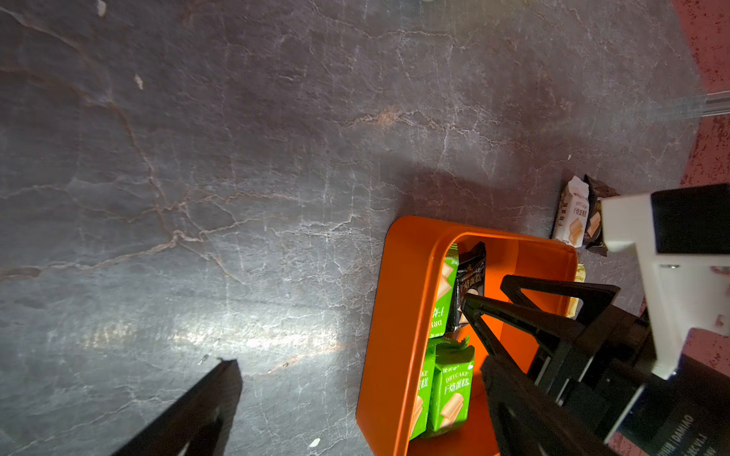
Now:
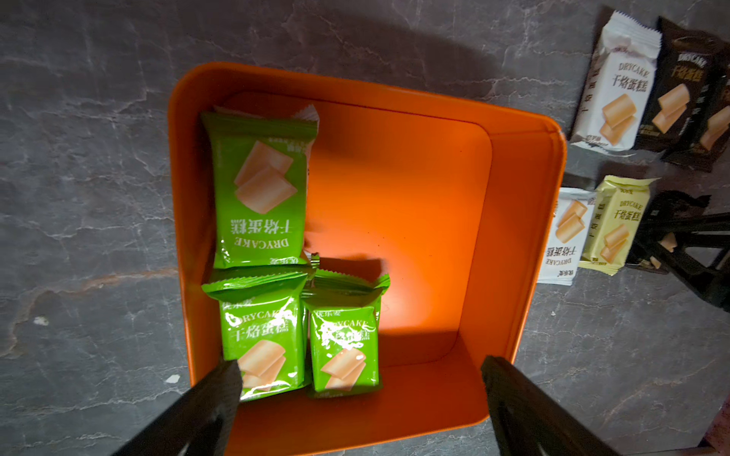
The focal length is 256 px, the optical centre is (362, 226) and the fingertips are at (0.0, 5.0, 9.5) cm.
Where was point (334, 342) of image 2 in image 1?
[450, 391]
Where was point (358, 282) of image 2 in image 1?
[454, 343]
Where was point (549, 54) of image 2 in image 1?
[544, 193]
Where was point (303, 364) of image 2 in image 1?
[428, 412]
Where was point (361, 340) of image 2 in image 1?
[462, 386]
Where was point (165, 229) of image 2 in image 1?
[339, 313]
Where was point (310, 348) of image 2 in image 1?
[435, 399]
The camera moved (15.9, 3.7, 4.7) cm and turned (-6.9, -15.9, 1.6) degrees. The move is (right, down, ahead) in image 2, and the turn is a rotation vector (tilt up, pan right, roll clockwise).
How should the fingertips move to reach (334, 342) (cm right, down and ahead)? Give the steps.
Same point in image 1: (450, 391)
Lens distortion: small
Without the rotation = (450, 391) rotated by (6.9, 15.9, -1.6) degrees = (535, 367)
Shift in x = 535 - 334 = 201 px
Pixels from centre = 535 - 362 = 173 px
Depth = (focal length · move right - pixels from centre · move ahead) / shift = (256 · 15.9 - 173 · 4.7) / 201 = (4070.4 - 813.1) / 201 = 3257.3 / 201 = 16.2 cm
Right of the camera ≈ -1.8 cm
Down from the camera ≈ 6.9 cm
From the fingertips = (right, down, depth) - fingertips = (-1.8, 6.9, 16.2) - (0.0, 5.0, 9.5) = (-1.8, 1.9, 6.7) cm
Between the fingers? no
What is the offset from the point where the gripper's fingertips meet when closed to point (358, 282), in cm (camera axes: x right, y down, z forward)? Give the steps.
Same point in image 1: (454, 343)
Lens distortion: small
Without the rotation = (454, 343) rotated by (6.9, 15.9, -1.6) degrees = (542, 318)
Shift in x = 542 - 358 = 184 px
Pixels from centre = 542 - 362 = 180 px
Depth = (focal length · move right - pixels from centre · move ahead) / shift = (256 · 15.9 - 180 · 4.7) / 184 = (4070.4 - 846) / 184 = 3224.4 / 184 = 17.5 cm
Right of the camera ≈ -0.3 cm
Down from the camera ≈ 3.6 cm
From the fingertips = (right, down, depth) - fingertips = (-0.3, 3.6, 17.5) - (0.0, 5.0, 9.5) = (-0.3, -1.4, 8.0) cm
Between the fingers? no
